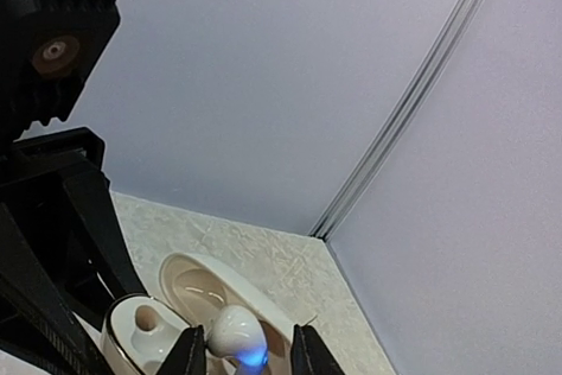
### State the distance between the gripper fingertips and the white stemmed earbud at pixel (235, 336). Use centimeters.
0.8 cm

